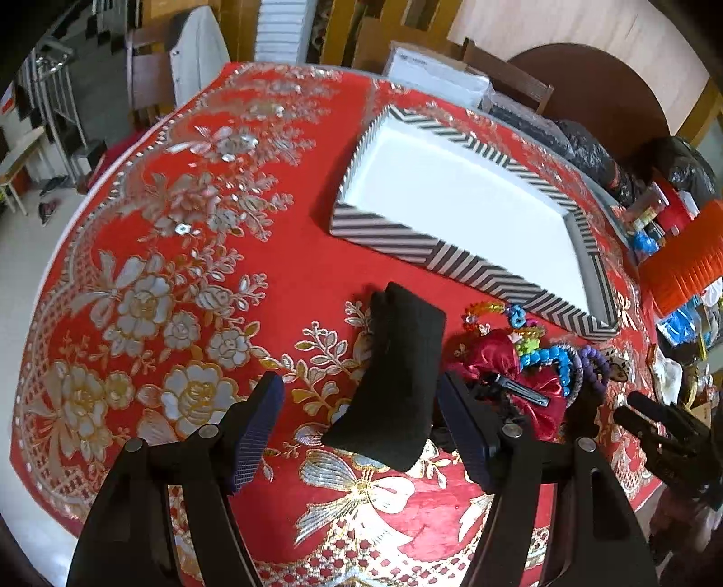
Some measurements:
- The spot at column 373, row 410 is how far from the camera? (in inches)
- 5.3 inches
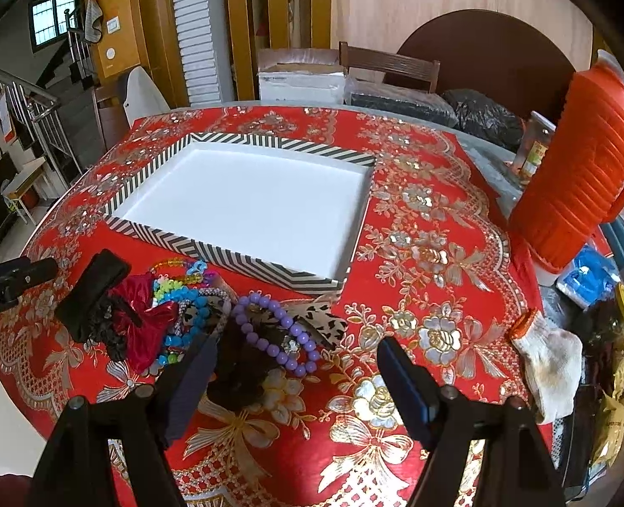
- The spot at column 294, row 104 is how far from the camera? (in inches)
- 22.9 inches
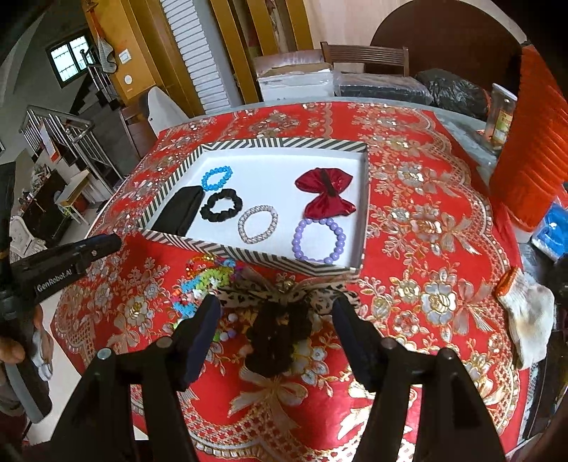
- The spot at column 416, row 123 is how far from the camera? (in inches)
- 15.0 inches
